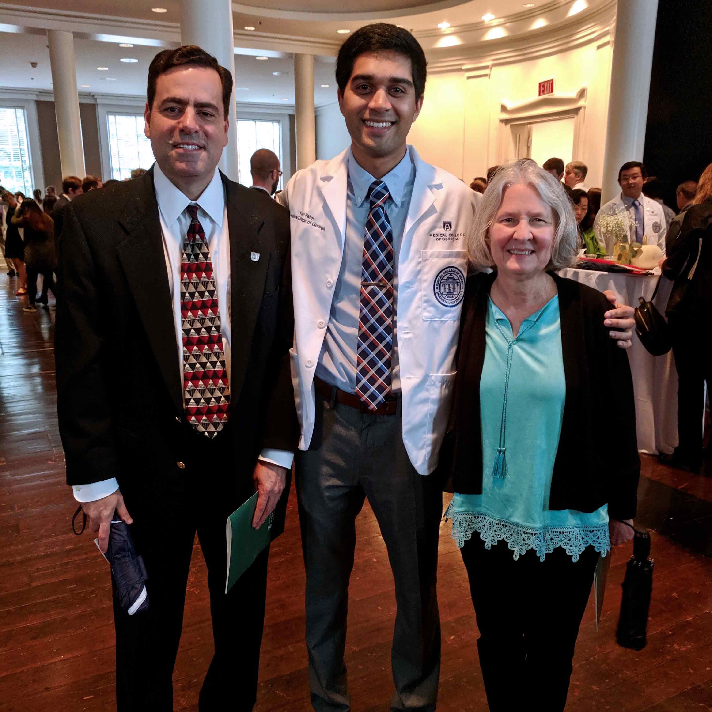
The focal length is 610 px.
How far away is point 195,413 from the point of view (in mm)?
1398

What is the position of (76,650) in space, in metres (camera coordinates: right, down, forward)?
(-0.94, 1.00, 2.06)

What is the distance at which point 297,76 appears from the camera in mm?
11336

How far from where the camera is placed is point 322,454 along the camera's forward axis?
1.58 metres

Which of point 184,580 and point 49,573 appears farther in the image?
point 49,573

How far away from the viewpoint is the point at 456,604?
2.30 metres

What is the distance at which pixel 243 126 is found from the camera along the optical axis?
19.9 m

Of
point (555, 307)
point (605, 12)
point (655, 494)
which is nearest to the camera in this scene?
point (555, 307)

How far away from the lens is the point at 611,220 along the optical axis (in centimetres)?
385

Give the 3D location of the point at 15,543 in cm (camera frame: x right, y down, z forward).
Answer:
(-154, 85, 276)

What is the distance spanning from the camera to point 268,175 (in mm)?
4785

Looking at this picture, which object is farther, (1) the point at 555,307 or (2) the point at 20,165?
(2) the point at 20,165

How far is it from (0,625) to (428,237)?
204 centimetres

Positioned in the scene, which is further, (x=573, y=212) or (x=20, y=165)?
(x=20, y=165)

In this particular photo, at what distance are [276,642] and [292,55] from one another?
11670 mm

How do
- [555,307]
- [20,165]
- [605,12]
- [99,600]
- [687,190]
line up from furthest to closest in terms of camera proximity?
[20,165] → [605,12] → [687,190] → [99,600] → [555,307]

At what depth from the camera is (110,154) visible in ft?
59.4

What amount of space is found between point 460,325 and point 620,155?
554 centimetres

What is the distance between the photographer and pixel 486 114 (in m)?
11.1

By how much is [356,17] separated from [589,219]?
19.7 ft

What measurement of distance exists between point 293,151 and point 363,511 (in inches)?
760

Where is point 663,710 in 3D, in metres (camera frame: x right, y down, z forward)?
(0.92, 1.06, 1.82)

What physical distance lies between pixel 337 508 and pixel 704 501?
7.96 ft
